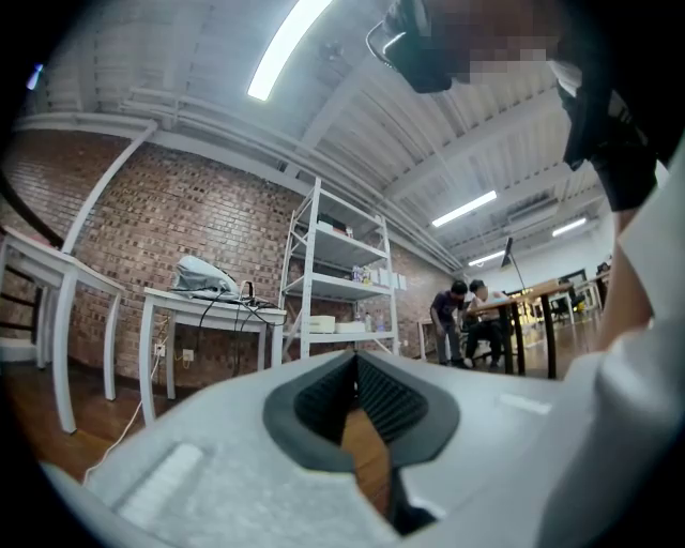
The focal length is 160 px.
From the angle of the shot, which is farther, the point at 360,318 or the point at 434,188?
the point at 434,188

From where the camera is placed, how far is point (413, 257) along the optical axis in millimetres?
3249

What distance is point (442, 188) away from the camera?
92.31 inches

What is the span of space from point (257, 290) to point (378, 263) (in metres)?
1.76

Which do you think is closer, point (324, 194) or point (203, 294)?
point (203, 294)

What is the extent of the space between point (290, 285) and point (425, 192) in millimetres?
2634

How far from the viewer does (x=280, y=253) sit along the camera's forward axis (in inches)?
61.99

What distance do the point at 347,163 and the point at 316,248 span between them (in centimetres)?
147.9

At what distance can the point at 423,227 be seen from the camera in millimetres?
3193

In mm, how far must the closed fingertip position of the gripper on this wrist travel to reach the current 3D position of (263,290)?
1478

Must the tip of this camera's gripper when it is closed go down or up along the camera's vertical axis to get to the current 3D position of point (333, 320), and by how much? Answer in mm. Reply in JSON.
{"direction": "down", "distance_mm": 304}

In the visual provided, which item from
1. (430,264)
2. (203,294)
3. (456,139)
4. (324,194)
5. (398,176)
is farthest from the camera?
(430,264)

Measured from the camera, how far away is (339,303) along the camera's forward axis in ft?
6.00

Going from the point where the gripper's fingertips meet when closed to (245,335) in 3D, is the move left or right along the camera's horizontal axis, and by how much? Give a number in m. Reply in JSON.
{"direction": "left", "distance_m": 0.832}

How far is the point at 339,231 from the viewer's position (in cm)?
140.6

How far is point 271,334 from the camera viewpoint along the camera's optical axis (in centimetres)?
129.7

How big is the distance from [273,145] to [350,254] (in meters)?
1.50

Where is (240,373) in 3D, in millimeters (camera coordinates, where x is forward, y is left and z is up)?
(1028, 842, -801)

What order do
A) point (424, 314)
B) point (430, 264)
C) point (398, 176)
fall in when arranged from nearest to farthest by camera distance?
point (398, 176) < point (424, 314) < point (430, 264)

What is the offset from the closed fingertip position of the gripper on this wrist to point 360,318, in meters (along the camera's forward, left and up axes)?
(1.774, -0.158, -0.497)

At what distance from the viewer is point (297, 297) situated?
1543 mm

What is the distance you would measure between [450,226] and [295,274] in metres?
3.33

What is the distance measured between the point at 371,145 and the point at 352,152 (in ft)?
0.91

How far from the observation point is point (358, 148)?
1.84 m

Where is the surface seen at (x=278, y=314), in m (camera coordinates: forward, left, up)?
(0.893, 0.396, -0.245)

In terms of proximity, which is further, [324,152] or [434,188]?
[434,188]

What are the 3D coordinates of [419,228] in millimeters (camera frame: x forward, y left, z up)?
(2665, -1285, 779)
